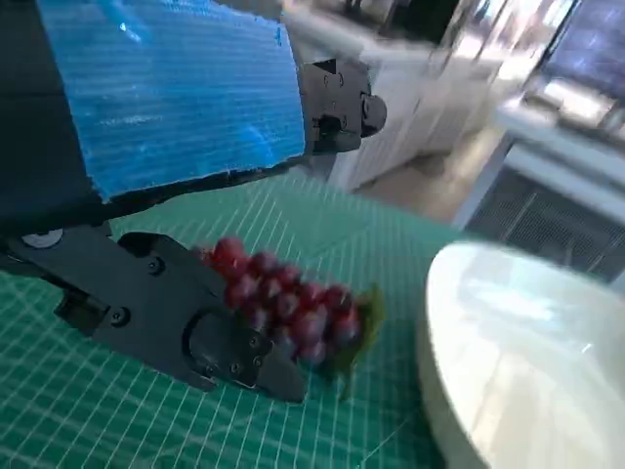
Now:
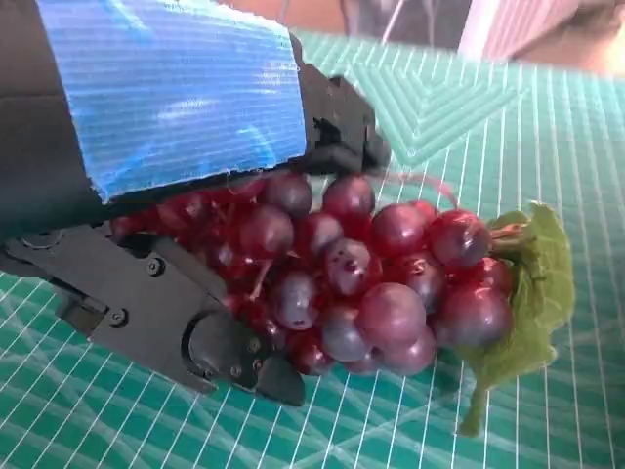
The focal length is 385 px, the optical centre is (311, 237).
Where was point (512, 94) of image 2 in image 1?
[369, 221]
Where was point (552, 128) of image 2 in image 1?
[389, 245]
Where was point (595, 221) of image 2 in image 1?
[407, 299]
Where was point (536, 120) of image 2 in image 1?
[381, 240]
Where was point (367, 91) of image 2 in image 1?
[283, 206]
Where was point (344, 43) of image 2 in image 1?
hidden
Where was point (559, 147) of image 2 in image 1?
[392, 257]
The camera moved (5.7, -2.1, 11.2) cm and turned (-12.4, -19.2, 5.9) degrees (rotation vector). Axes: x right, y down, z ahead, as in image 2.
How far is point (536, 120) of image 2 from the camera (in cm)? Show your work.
Match in image 1: (381, 240)
Lens distortion: small
With the camera's turn undone = (381, 240) rotated by (12.4, 19.2, -5.9) degrees = (528, 134)
Parallax in y = 134 - 120 = 14 px
Pixels from centre = 134 - 237 = -103 px
Depth = (focal length * move down - pixels from centre * move ahead) / parallax = (385 * (-2.1) - (-103) * 11.2) / 14 = (-808.5 - (-1153.6)) / 14 = 345.1 / 14 = 24.7 cm
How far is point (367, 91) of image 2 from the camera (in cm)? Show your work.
Match in image 1: (283, 206)
Lens distortion: small
With the camera's turn undone = (283, 206) rotated by (12.4, 19.2, -5.9) degrees = (408, 112)
Parallax in x = 408 - 367 = 41 px
Pixels from centre = 408 - 311 = 97 px
Depth = (focal length * move right - pixels from centre * move ahead) / parallax = (385 * 5.7 - 97 * 11.2) / 41 = (2194.5 - 1086.4) / 41 = 1108.1 / 41 = 27.0 cm
